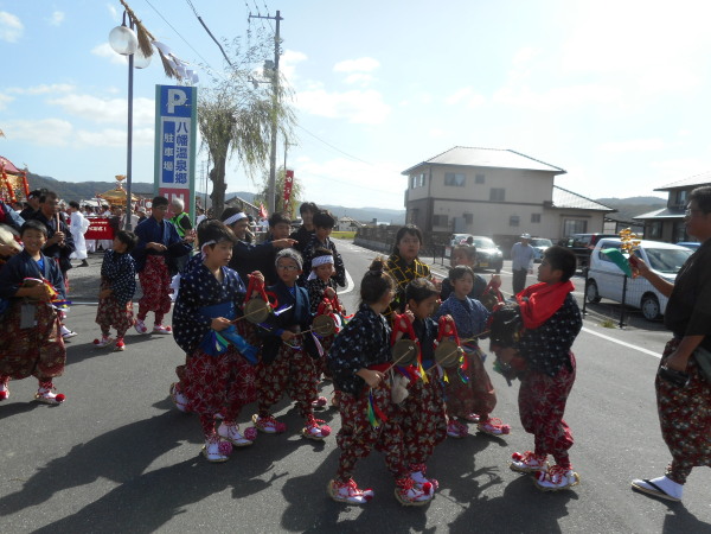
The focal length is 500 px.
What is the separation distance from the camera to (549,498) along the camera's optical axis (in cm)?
319

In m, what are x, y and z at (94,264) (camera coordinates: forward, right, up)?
(15.19, -7.91, 0.09)

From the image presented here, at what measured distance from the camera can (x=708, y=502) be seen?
127 inches

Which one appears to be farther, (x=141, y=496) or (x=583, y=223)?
(x=583, y=223)

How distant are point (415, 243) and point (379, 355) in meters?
1.51

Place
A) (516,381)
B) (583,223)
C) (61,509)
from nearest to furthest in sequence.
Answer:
1. (61,509)
2. (516,381)
3. (583,223)

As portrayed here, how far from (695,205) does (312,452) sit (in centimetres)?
305

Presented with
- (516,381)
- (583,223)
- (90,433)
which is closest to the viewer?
(90,433)

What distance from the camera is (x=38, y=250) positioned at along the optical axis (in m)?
4.36

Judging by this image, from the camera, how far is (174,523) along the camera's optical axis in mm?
2746

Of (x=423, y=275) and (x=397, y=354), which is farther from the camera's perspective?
(x=423, y=275)

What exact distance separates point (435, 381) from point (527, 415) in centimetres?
68

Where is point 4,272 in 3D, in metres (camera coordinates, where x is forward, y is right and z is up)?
(4.07, -2.85, -0.04)

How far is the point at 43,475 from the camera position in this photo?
3.22 metres

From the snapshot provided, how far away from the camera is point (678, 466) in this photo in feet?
10.6

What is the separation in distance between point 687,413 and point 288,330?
270 cm

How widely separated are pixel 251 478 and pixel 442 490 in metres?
1.25

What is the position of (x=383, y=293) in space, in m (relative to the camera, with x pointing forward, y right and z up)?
(3.01, 0.17, -0.16)

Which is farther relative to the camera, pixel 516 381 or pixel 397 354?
pixel 516 381

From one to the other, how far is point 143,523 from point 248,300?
4.93 feet

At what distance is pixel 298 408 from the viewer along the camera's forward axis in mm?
4121

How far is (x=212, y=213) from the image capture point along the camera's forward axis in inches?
617

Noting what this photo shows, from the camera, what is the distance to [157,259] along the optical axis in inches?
275
